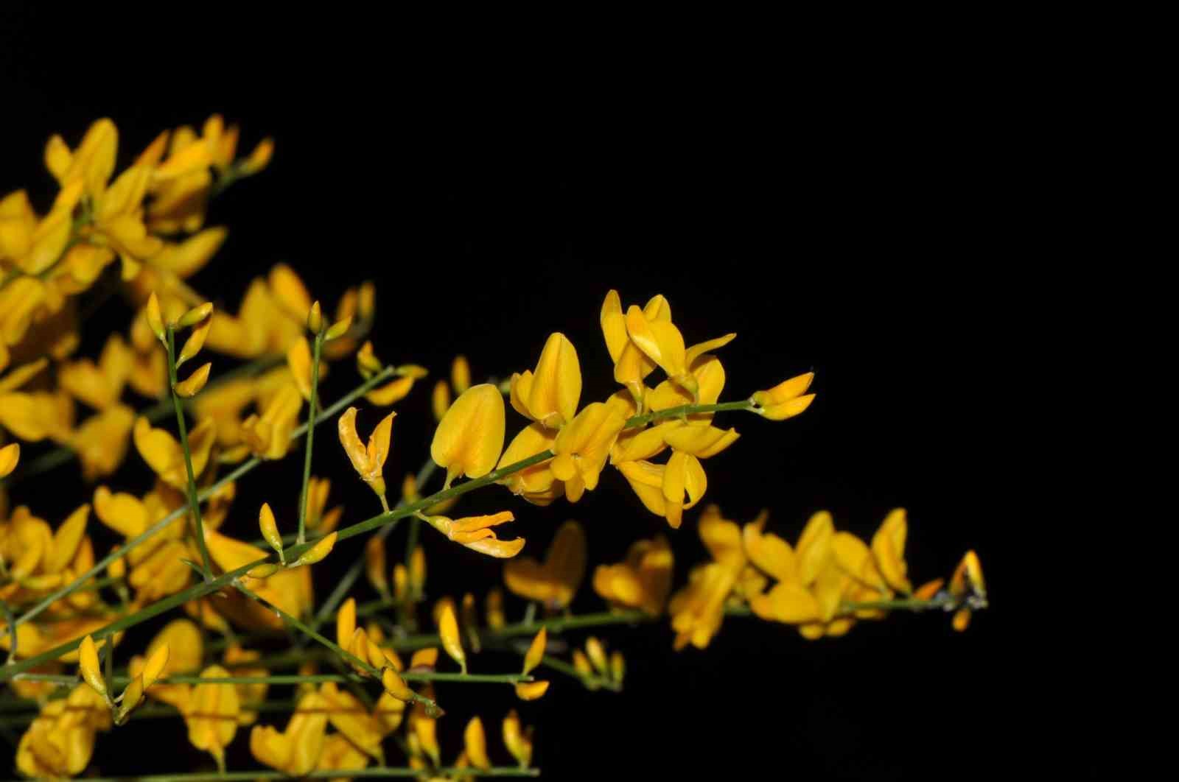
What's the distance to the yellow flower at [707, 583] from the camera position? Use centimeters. Looks like 25.2 cm.
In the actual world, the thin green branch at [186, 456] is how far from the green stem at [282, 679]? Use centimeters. Best guess: 2.6 cm.
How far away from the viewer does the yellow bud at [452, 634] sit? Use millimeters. 211 mm or so.
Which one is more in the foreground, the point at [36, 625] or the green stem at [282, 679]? Pretty sure it's the green stem at [282, 679].
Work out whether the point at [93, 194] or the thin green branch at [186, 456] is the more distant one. The point at [93, 194], I'd say.
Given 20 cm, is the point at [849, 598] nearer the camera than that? No.
